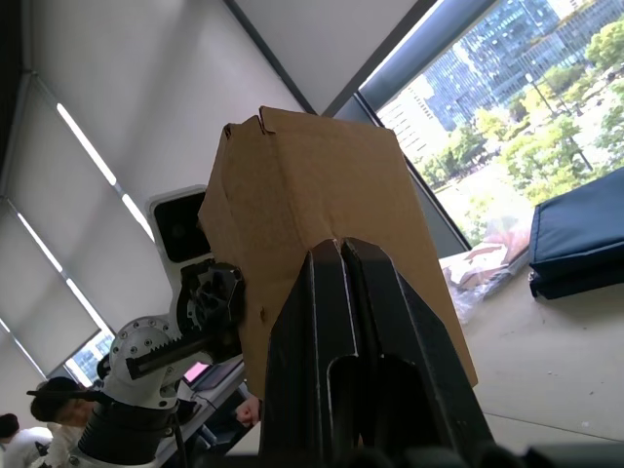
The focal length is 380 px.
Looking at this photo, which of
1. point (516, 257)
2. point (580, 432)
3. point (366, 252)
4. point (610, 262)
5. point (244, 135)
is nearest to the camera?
point (366, 252)

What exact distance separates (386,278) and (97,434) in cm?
32.2

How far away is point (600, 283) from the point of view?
1.352 feet

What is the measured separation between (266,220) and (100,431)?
0.283m

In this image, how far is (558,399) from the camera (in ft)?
1.072

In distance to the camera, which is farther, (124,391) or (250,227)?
(124,391)

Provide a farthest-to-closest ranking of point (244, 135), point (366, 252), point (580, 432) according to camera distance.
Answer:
point (580, 432), point (244, 135), point (366, 252)

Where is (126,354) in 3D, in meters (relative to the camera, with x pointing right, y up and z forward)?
(-0.143, -0.094, 0.289)

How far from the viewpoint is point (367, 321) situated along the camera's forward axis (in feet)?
0.215

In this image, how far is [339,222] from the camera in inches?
4.48

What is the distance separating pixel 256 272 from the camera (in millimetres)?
123

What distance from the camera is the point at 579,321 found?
1.301 ft

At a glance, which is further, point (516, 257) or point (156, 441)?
point (516, 257)

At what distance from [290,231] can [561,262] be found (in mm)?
432

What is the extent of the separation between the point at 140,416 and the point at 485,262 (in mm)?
545

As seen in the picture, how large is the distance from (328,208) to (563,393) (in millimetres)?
339

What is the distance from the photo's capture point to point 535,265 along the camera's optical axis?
0.456m

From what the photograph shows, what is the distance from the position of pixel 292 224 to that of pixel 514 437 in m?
0.332

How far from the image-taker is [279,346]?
0.211 feet

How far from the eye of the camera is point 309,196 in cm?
11.1

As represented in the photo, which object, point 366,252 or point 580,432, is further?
point 580,432

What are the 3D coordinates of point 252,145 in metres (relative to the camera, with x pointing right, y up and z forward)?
(-0.018, 0.026, 0.114)

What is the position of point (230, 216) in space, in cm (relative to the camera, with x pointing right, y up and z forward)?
(-2.8, 0.5, 12.8)
